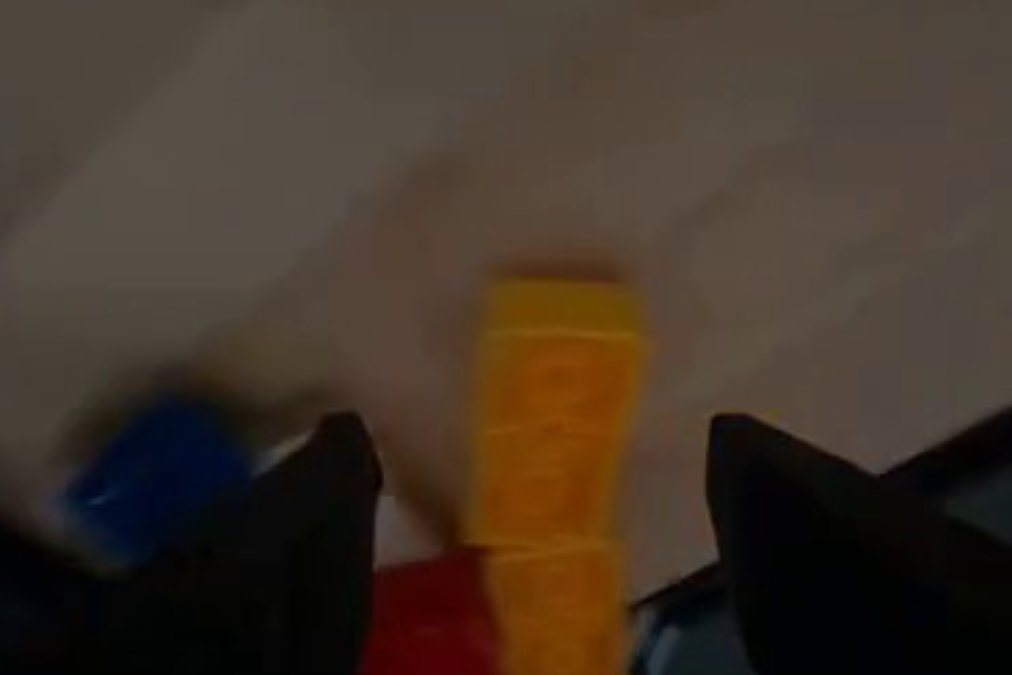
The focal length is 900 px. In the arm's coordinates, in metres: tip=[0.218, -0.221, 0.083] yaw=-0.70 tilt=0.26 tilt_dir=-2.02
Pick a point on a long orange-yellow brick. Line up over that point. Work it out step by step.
Long orange-yellow brick: at (550, 483)
Where the gripper would land: (488, 144)
Error right in the image ≈ 0.013 m
Error up in the image ≈ -0.074 m
Image right, in the arm's axes = (cos(yaw), sin(yaw)) = (cos(-0.70), sin(-0.70)) = (0.765, -0.644)
Image up, in the arm's axes = (-sin(yaw), cos(yaw)) = (0.644, 0.765)
Move = error right × image right + error up × image up = 0.013 × (0.765, -0.644) + (-0.074) × (0.644, 0.765) = (-0.038, -0.065) m
New position = tip + move = (0.218, -0.221) + (-0.038, -0.065) = (0.180, -0.286) m
Distance to move = √((-0.038)² + (-0.065)²) = 0.075 m
Lined up before the move (within 0.02 m)? 0.075 ≥ 0.02, so no
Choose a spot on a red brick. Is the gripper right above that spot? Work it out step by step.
Red brick: at (420, 629)
Where the gripper would land: (488, 144)
Error right in the image ≈ -0.019 m
Error up in the image ≈ -0.130 m
Image right, in the arm's axes = (cos(yaw), sin(yaw)) = (cos(-0.70), sin(-0.70)) = (0.765, -0.644)
Image up, in the arm's axes = (-sin(yaw), cos(yaw)) = (0.644, 0.765)
Move = error right × image right + error up × image up = -0.019 × (0.765, -0.644) + (-0.130) × (0.644, 0.765) = (-0.098, -0.087) m
New position = tip + move = (0.218, -0.221) + (-0.098, -0.087) = (0.120, -0.308) m
Distance to move = √((-0.098)² + (-0.087)²) = 0.131 m
Lined up (within 0.02 m)? 0.131 ≥ 0.02, so no
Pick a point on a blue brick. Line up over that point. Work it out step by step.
Blue brick: at (161, 475)
Where the gripper would land: (488, 144)
Error right in the image ≈ -0.077 m
Error up in the image ≈ -0.074 m
Image right, in the arm's axes = (cos(yaw), sin(yaw)) = (cos(-0.70), sin(-0.70)) = (0.765, -0.644)
Image up, in the arm's axes = (-sin(yaw), cos(yaw)) = (0.644, 0.765)
Move = error right × image right + error up × image up = -0.077 × (0.765, -0.644) + (-0.074) × (0.644, 0.765) = (-0.107, -0.007) m
New position = tip + move = (0.218, -0.221) + (-0.107, -0.007) = (0.111, -0.228) m
Distance to move = √((-0.107)² + (-0.007)²) = 0.107 m
Lined up before the move (within 0.02 m)? 0.107 ≥ 0.02, so no
